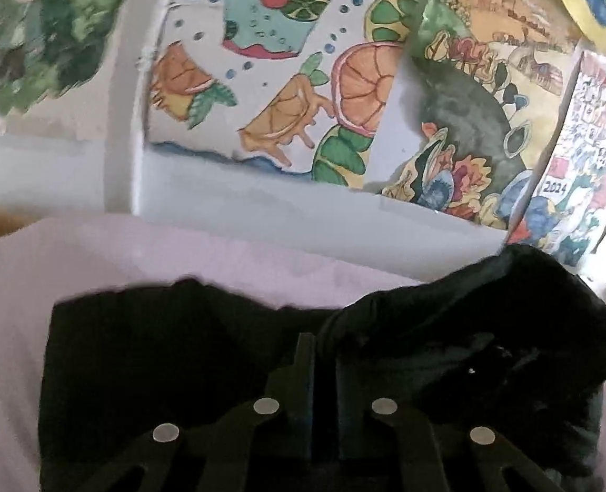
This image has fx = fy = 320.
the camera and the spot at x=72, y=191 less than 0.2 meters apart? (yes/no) No.
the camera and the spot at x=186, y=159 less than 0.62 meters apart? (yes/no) Yes.
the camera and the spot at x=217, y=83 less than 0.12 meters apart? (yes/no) No.
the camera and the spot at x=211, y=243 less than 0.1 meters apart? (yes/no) No.
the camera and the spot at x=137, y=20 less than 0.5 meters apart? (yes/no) Yes.
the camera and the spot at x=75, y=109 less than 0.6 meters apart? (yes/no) Yes.
